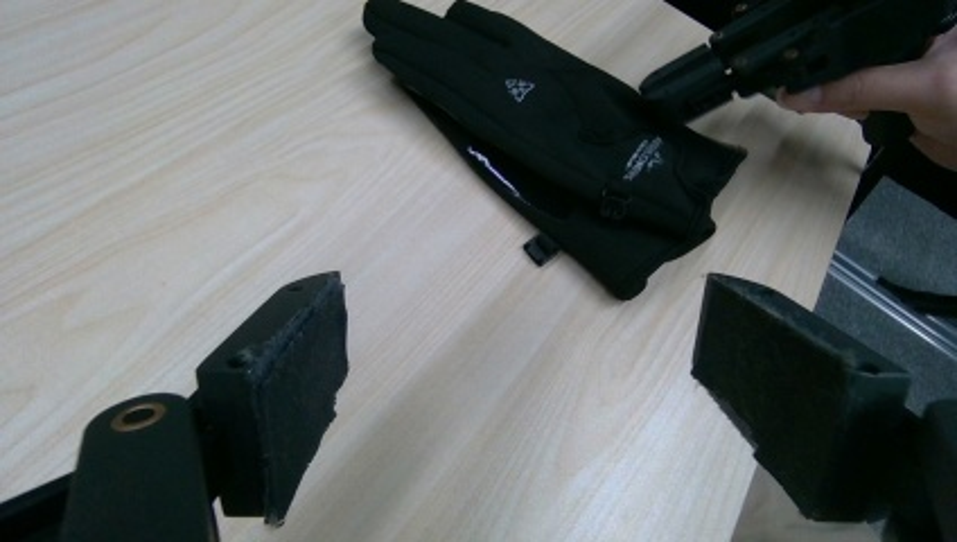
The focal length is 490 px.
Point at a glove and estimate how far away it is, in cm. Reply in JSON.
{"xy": [563, 120], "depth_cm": 27.3}
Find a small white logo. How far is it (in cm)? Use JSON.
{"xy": [520, 86], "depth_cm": 28.0}
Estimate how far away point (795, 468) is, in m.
0.074
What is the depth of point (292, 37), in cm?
28.2
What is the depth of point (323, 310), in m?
0.087
